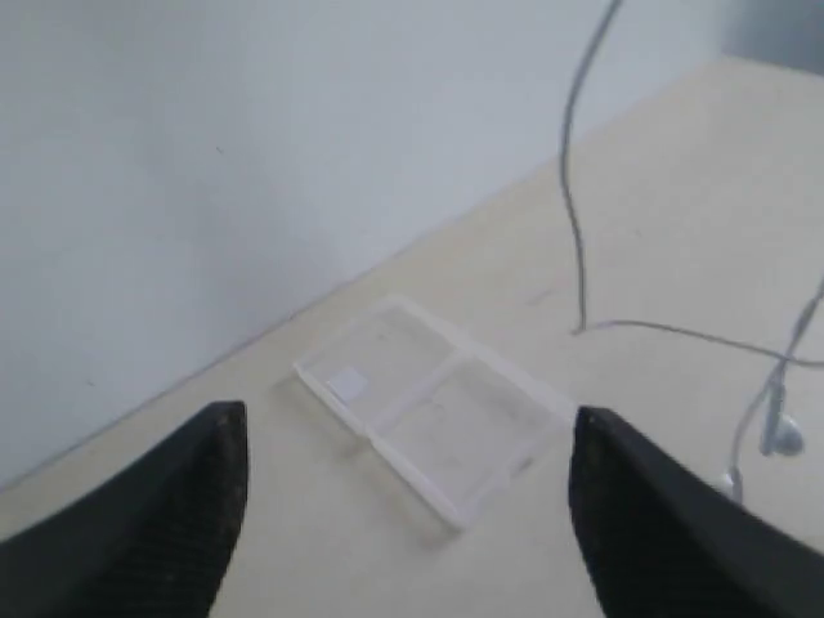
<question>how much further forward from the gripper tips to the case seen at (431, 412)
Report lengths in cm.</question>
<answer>29.6</answer>
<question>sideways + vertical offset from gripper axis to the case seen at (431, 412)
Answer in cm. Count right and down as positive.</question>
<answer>+1.5, +18.0</answer>
